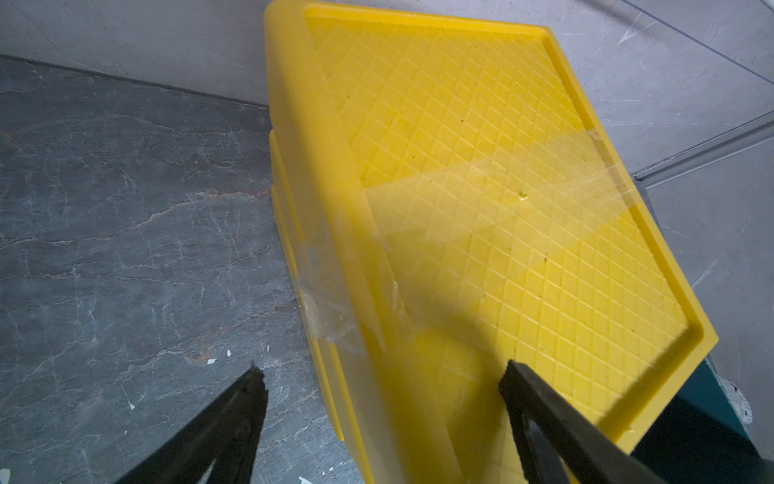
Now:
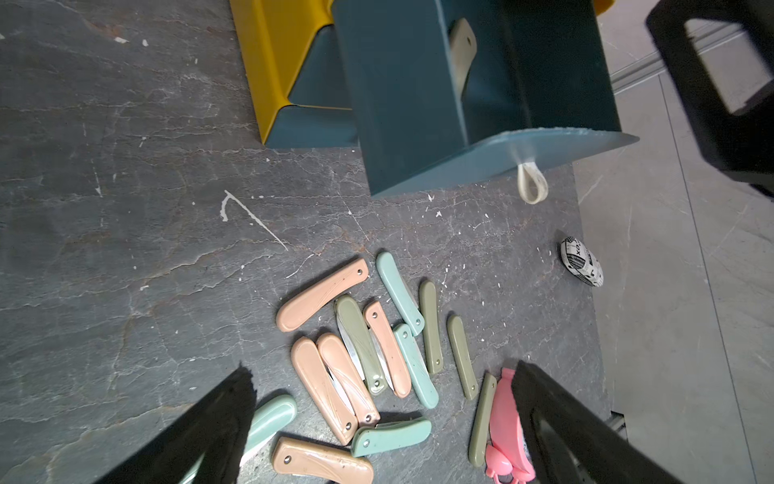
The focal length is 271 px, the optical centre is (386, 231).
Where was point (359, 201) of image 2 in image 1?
hidden
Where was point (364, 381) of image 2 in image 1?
out of view
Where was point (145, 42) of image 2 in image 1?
[229, 352]
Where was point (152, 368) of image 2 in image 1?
out of view
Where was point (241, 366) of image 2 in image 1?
out of view
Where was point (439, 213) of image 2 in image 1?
hidden
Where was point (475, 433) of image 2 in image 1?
out of view
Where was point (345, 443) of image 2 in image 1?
out of view
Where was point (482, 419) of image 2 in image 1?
out of view
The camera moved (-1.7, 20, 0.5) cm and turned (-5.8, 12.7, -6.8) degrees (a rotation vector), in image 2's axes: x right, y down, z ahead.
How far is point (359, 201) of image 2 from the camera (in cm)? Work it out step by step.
Same point in image 1: hidden, so can't triangulate
Depth by eye ≈ 30.5 cm
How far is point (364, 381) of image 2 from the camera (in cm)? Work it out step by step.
Same point in image 1: out of view, so can't triangulate
Depth by eye ≈ 27.4 cm
